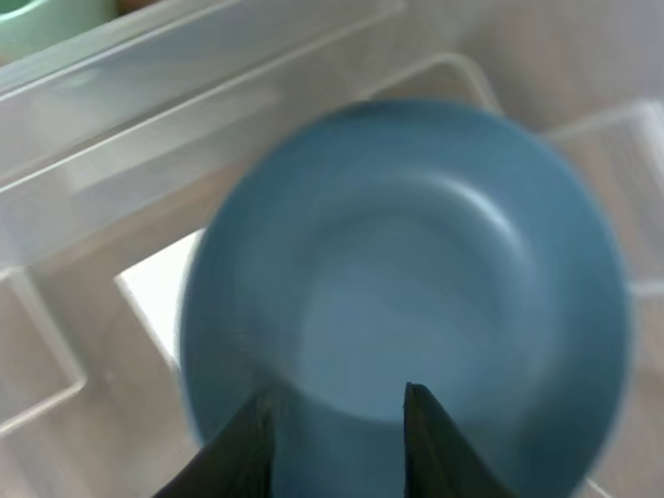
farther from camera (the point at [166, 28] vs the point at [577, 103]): The point at [577, 103].
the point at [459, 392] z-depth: 233 millimeters.
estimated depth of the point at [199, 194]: 245 millimeters.
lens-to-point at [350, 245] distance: 236 millimeters.
